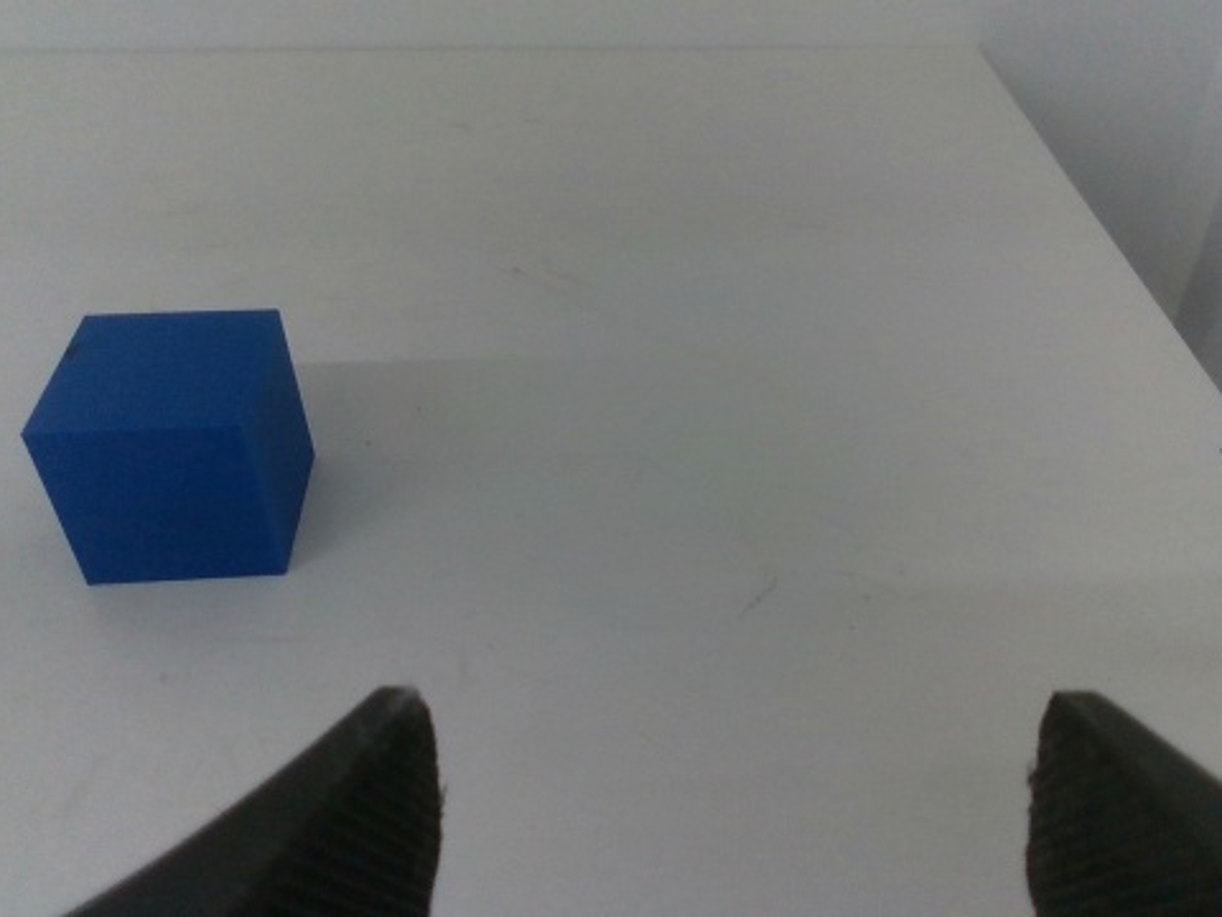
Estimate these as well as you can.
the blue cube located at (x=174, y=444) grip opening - 7.3 centimeters
